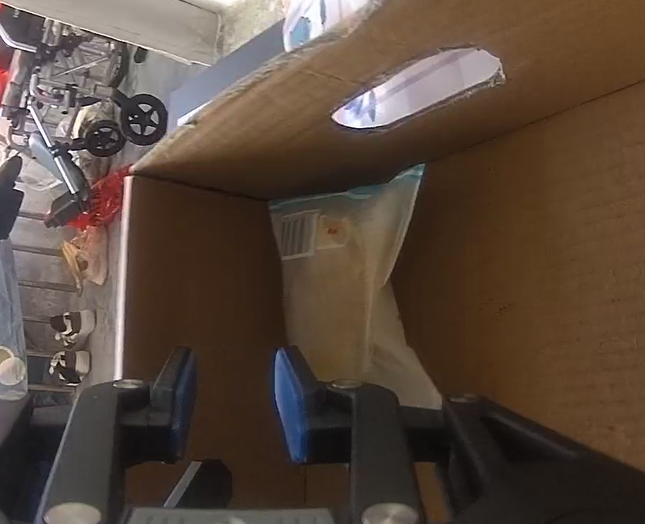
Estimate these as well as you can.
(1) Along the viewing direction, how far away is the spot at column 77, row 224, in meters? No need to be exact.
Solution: About 1.85 m
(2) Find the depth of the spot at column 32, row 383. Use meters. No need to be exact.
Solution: About 2.00 m
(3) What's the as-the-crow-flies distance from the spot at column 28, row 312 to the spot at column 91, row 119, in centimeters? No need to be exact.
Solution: About 86 cm
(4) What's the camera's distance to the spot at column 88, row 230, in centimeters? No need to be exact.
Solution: About 189 cm
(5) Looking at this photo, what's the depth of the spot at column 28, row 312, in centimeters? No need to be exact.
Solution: About 199 cm
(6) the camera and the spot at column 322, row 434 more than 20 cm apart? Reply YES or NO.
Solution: NO
